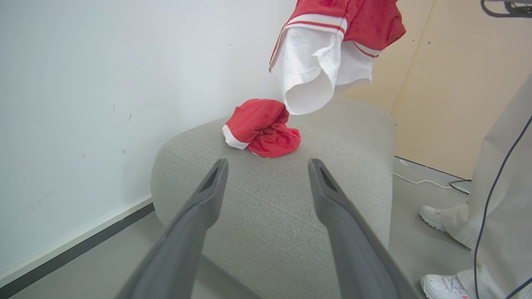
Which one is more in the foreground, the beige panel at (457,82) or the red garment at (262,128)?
red garment
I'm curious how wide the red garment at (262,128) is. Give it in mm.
122
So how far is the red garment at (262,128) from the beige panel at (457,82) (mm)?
1381
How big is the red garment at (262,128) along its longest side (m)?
0.178
